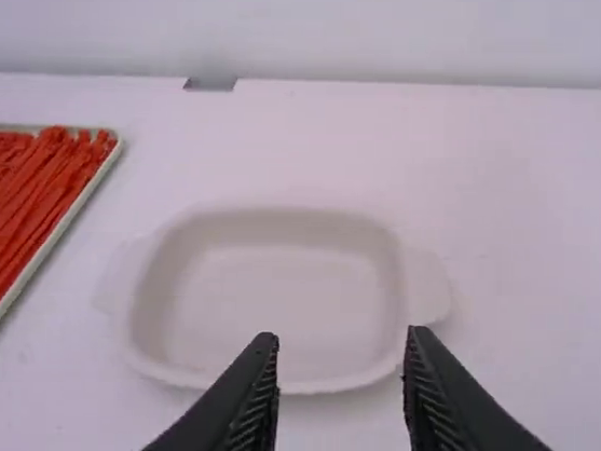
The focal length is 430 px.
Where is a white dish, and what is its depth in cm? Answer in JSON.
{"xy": [324, 278], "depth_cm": 33.0}
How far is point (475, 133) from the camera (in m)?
0.46
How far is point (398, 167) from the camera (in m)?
0.42
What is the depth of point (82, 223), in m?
0.38
